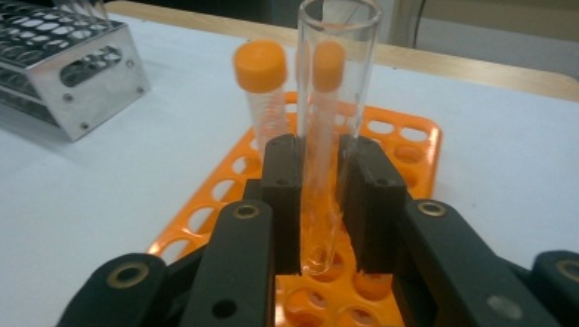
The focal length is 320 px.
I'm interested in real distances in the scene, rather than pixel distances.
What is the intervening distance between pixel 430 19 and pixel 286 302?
59.98 inches

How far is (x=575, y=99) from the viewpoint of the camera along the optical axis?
13.45 inches

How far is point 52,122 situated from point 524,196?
0.400 m

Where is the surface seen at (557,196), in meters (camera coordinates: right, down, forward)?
(0.196, 0.024, 0.229)

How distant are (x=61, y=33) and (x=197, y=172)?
0.618 ft

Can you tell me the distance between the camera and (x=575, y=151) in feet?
0.846

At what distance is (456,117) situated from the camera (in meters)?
0.299

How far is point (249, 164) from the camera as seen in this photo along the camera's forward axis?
0.200m

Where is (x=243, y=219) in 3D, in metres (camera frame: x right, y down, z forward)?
(-0.010, 0.012, 0.071)

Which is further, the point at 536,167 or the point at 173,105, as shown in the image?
the point at 173,105

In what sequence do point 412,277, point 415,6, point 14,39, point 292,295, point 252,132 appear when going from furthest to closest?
point 415,6 → point 14,39 → point 252,132 → point 292,295 → point 412,277

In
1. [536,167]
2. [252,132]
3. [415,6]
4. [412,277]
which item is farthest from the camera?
[415,6]

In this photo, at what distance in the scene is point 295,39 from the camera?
0.490m

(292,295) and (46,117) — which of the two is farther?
(46,117)

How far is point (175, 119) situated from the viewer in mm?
321

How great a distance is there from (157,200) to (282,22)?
1.644 metres

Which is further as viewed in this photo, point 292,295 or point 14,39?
point 14,39

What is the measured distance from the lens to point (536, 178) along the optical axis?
0.242m

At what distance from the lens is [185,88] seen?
1.184ft

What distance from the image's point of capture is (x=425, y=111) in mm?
308

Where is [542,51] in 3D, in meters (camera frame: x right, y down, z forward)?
(0.991, -0.441, 1.233)

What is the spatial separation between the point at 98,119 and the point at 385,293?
305 mm

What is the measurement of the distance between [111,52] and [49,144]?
0.103 m
